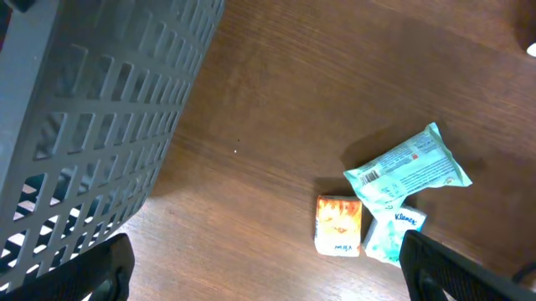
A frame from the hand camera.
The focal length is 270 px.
Should the operator aim the camera further left or right to frame the teal packet at 417,166 in the middle?
right
If I push the grey basket at 101,58 from its right side, will it move away from the centre or toward the centre of the photo?
away from the centre
